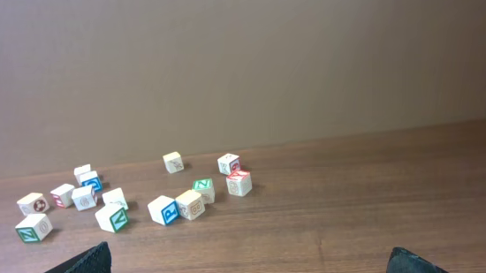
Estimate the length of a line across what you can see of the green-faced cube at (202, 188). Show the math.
True size ≈ 4.0 cm
Opposite edges: (201, 179), (206, 203)
Apparent size = √((206 - 201)² + (203 - 179)²) = 25 px
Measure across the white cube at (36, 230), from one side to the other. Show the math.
True size ≈ 4.0 cm
Opposite edges: (26, 218), (43, 238)
Apparent size = √((43 - 26)² + (238 - 218)²) = 26 px
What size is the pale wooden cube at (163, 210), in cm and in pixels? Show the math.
True size ≈ 4.3 cm
Opposite edges: (157, 197), (170, 223)
Apparent size = √((170 - 157)² + (223 - 197)²) = 29 px
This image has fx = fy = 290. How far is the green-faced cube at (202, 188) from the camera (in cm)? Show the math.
Depth = focal length · true size / apparent size = 290 · 4.0 / 25 = 46.4 cm
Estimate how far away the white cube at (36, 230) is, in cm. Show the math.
Depth = focal length · true size / apparent size = 290 · 4.0 / 26 = 44.6 cm
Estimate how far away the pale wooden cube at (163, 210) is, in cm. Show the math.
Depth = focal length · true size / apparent size = 290 · 4.3 / 29 = 43.0 cm
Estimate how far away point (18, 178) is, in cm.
67.2
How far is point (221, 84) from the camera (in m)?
0.583
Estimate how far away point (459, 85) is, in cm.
57.5
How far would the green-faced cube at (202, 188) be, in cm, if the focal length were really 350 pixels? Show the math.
Depth = focal length · true size / apparent size = 350 · 4.0 / 25 = 56.0 cm
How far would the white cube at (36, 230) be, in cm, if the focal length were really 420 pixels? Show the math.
Depth = focal length · true size / apparent size = 420 · 4.0 / 26 = 64.6 cm
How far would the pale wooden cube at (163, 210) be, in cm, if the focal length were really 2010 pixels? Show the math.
Depth = focal length · true size / apparent size = 2010 · 4.3 / 29 = 298.0 cm
